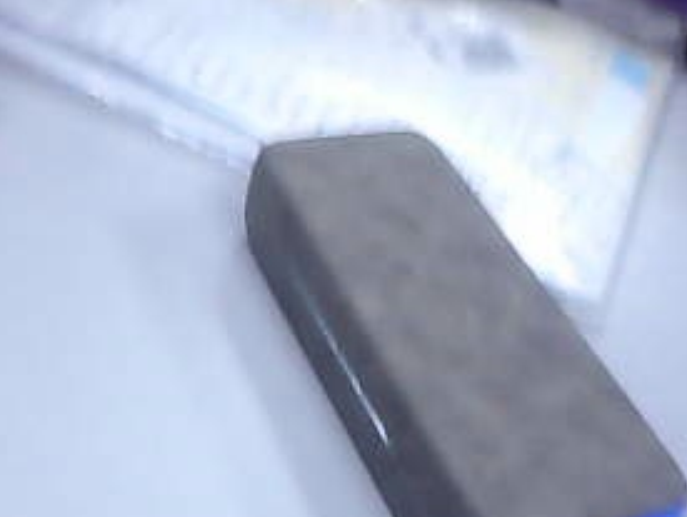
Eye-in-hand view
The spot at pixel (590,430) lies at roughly 29.2 cm from the camera.
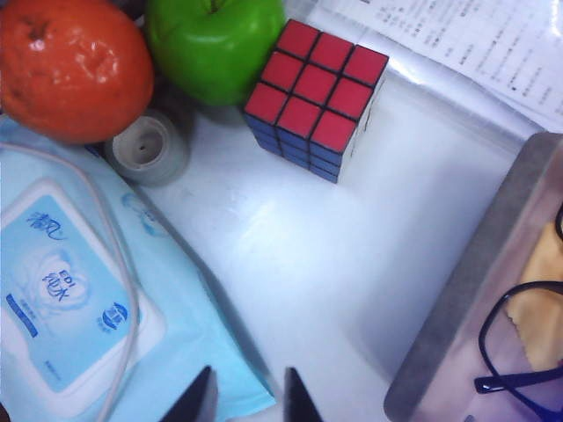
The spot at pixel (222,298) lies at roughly 24.6 cm from the camera.
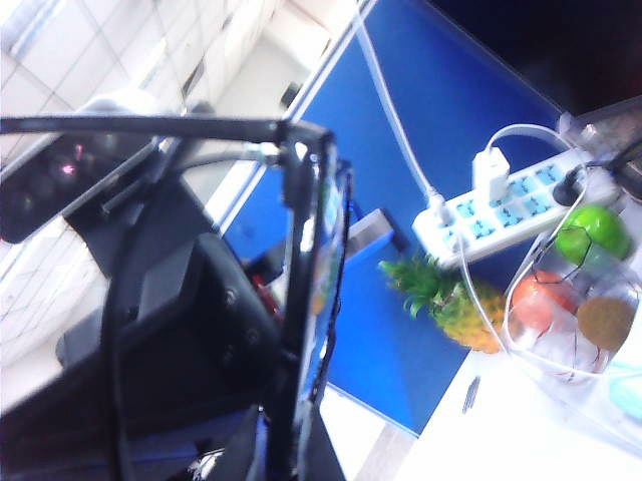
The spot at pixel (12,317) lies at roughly 454.6 cm from the camera.
